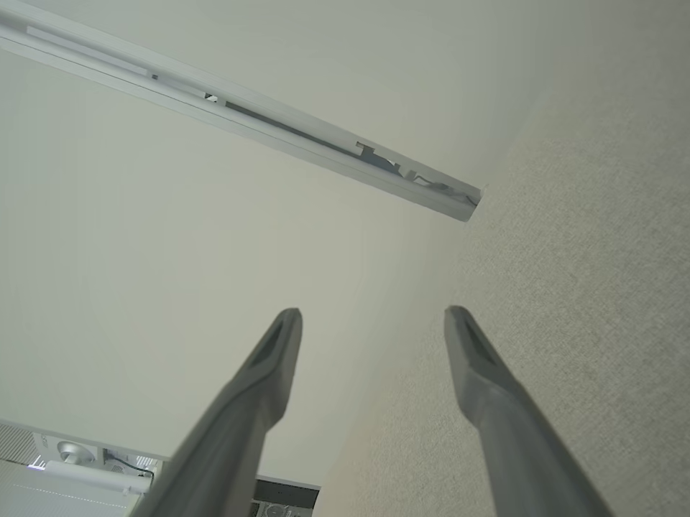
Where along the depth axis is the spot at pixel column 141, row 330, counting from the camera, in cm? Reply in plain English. The range from the camera to the spot at pixel column 141, row 330 is 89.8 centimeters.
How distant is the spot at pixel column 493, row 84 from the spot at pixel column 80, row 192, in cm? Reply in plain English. Straight-line distance, the spot at pixel column 80, row 192 to the spot at pixel column 493, row 84: 82.2 centimeters.
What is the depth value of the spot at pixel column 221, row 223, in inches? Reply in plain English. The spot at pixel column 221, row 223 lies at roughly 30.1 inches from the camera.
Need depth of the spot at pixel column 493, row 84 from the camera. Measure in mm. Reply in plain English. The spot at pixel column 493, row 84 is at a depth of 613 millimeters.
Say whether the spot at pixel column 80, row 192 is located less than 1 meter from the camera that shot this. Yes
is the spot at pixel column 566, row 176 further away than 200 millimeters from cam Yes
